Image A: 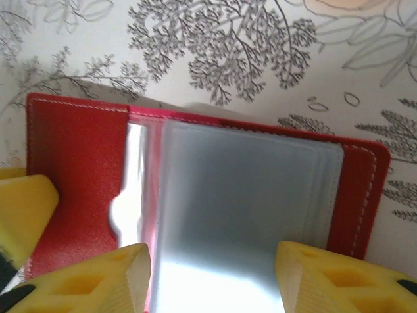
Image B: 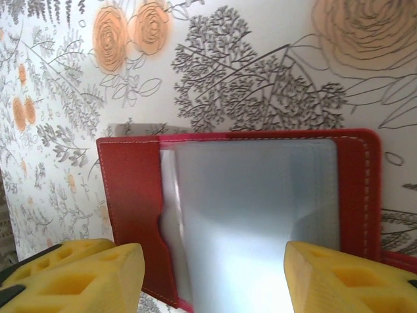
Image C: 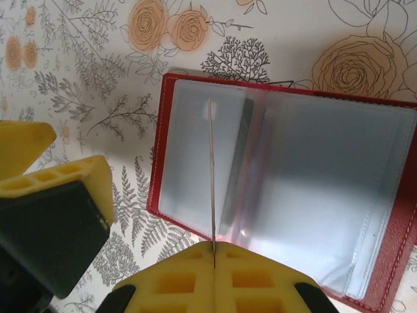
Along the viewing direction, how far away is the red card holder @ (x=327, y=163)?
around 13.3 cm

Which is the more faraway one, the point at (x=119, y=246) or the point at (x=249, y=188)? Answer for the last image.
the point at (x=119, y=246)

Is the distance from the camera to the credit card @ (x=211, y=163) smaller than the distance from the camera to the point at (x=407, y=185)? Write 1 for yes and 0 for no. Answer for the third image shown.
0

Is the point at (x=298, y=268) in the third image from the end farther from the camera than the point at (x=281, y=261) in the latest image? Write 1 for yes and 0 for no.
0

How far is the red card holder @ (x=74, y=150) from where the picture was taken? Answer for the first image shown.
around 12.4 cm

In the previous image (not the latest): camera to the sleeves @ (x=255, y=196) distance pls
around 10.6 cm

